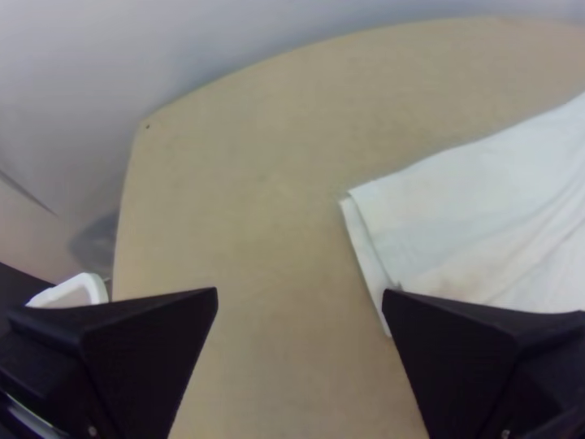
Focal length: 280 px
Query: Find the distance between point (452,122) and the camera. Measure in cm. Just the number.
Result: 20.7
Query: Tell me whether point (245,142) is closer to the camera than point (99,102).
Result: yes
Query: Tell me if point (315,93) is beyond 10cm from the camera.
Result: yes
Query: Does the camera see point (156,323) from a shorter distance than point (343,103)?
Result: yes
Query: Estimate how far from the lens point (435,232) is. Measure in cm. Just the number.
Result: 16.8
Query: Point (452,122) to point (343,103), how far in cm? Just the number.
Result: 10.4
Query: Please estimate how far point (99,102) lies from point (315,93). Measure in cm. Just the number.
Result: 33.0
